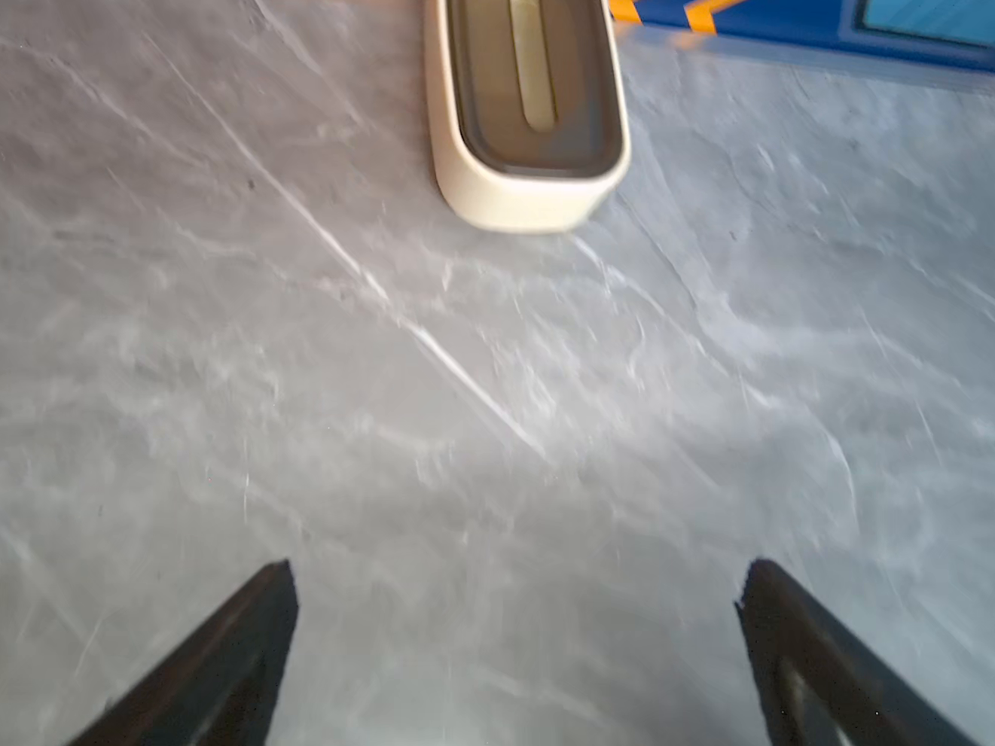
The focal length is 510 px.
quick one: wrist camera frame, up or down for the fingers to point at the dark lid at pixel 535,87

Up.

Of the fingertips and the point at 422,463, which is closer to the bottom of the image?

The fingertips.

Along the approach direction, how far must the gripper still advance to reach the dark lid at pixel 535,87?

28.6 cm.

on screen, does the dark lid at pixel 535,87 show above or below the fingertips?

Above.

